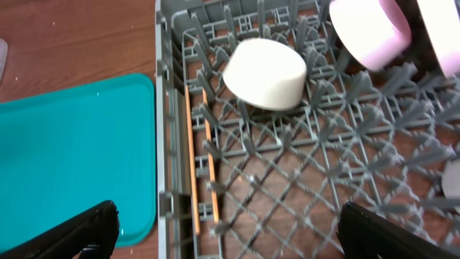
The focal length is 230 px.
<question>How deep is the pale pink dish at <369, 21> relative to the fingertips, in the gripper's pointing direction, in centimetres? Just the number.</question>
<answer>23.2</answer>
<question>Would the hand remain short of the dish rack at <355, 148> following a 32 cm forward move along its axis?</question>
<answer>no</answer>
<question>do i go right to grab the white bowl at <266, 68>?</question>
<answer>yes</answer>
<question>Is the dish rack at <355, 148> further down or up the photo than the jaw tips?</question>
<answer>up</answer>
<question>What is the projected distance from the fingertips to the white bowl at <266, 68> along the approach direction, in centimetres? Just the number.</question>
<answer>21.4</answer>
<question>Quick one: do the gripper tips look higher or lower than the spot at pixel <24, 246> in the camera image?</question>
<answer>higher</answer>
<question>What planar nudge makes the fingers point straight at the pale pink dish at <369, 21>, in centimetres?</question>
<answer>16.7 to the right, 7.2 up</answer>
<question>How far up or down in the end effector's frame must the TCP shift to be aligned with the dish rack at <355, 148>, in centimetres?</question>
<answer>9.4 down</answer>
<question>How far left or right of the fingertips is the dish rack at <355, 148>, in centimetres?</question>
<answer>18.2 to the right</answer>
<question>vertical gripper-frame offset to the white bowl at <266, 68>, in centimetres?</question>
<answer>2.0 up</answer>
